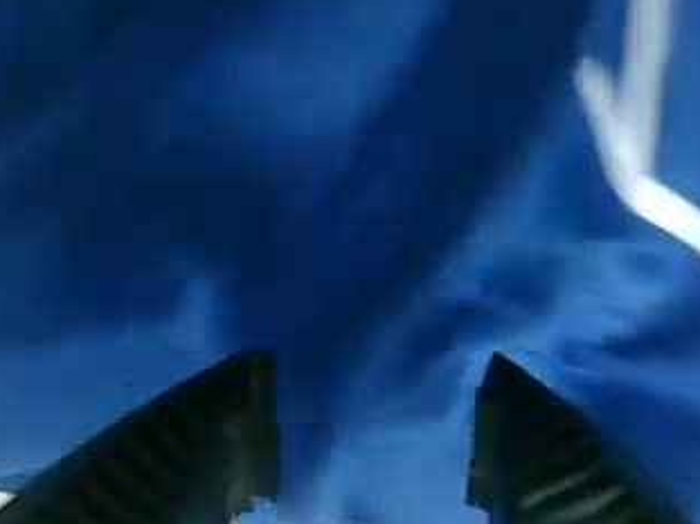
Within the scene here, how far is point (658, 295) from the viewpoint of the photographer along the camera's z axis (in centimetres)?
14.8

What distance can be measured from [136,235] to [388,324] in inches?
1.49

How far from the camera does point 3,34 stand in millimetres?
139

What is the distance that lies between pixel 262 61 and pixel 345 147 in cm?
1.6

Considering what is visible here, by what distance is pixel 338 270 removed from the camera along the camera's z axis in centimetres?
14.3

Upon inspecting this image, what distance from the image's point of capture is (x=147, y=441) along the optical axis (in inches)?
4.60

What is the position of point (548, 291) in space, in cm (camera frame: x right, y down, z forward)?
(2.8, 0.4, 14.4)

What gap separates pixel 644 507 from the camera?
102mm

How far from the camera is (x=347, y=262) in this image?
142 mm

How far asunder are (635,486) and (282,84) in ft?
0.22

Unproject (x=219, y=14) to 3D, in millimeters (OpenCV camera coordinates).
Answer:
(-17, -33, 133)

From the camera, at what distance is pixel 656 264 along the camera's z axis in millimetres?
146

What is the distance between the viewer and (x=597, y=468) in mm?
109

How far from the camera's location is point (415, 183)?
13.9 centimetres

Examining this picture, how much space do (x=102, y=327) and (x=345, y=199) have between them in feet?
0.13

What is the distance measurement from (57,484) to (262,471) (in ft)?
0.12

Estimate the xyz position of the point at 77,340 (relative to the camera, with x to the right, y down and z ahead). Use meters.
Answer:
(-0.039, 0.011, 0.144)
